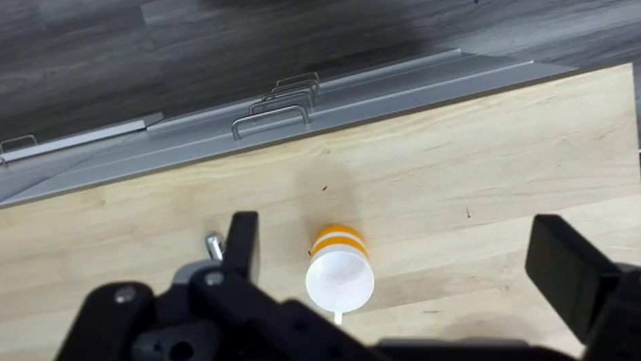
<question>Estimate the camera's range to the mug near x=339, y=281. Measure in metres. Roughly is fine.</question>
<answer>~0.53 metres</answer>
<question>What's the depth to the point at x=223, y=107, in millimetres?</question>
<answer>~1352 millimetres</answer>
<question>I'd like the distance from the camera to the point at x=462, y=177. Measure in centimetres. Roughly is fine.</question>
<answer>~59 centimetres</answer>
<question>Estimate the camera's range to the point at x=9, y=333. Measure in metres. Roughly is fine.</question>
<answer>~0.66 metres</answer>
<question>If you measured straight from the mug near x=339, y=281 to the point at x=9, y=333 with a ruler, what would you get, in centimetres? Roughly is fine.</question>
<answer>~47 centimetres</answer>
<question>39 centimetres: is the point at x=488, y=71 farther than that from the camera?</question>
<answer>Yes</answer>
